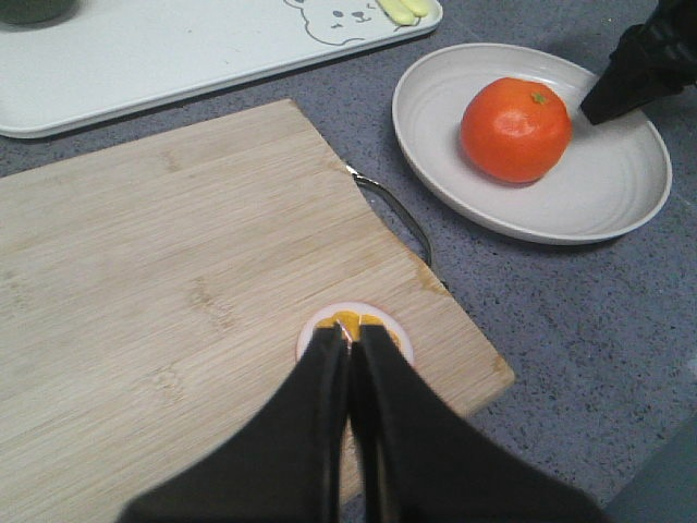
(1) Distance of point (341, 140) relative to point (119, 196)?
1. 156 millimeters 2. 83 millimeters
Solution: 1.
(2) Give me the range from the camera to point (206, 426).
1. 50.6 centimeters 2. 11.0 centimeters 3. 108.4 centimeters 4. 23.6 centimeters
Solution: 4.
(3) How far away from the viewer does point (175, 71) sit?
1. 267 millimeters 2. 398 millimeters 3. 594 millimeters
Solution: 2.
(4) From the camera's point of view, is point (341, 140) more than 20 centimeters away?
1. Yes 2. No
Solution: 1.
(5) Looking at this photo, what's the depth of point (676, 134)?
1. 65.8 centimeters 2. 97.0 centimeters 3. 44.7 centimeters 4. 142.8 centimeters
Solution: 3.
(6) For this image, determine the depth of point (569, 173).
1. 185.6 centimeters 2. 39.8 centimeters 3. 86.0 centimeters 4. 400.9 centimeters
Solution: 2.
